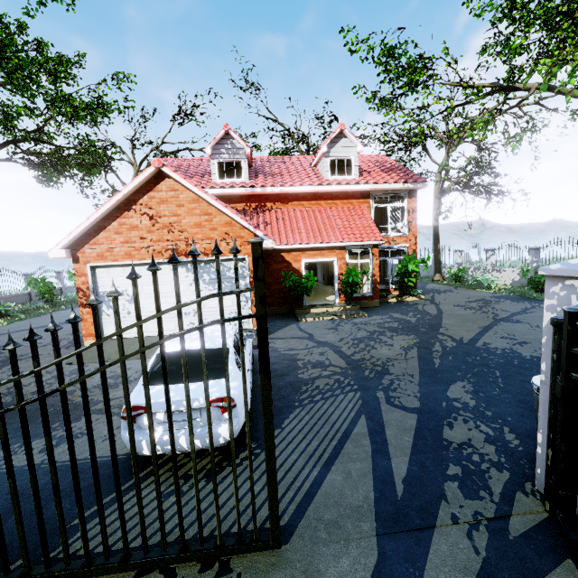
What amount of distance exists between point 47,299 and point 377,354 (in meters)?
21.9

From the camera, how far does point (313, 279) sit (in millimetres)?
12875

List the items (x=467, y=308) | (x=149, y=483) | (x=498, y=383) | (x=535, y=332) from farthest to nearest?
(x=467, y=308), (x=535, y=332), (x=498, y=383), (x=149, y=483)

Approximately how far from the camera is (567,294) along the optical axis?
2850 millimetres

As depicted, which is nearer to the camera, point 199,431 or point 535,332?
point 199,431

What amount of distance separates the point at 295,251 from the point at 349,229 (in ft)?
9.70

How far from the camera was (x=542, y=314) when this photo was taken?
11.3 m

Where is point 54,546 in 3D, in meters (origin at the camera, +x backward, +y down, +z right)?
(-2.94, 2.62, -2.38)

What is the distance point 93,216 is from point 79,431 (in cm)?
662

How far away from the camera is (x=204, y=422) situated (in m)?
3.79

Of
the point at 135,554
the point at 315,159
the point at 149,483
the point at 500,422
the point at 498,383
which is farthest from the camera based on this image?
the point at 315,159

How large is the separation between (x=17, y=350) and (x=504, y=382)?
14.5 meters

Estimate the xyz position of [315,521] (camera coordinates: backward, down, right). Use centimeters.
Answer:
(-306, 246, 28)

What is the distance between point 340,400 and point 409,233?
44.7 ft

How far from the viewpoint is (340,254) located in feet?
46.5

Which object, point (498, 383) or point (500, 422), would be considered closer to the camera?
point (500, 422)

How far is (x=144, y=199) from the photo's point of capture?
30.6 feet

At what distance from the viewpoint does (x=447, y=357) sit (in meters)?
7.45

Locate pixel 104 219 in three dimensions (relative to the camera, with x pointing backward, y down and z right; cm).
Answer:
(-926, -224, -592)

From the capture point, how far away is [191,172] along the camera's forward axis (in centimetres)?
1655

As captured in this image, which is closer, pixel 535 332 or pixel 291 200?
pixel 535 332

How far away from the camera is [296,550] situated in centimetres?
277

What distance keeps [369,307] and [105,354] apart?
11335mm
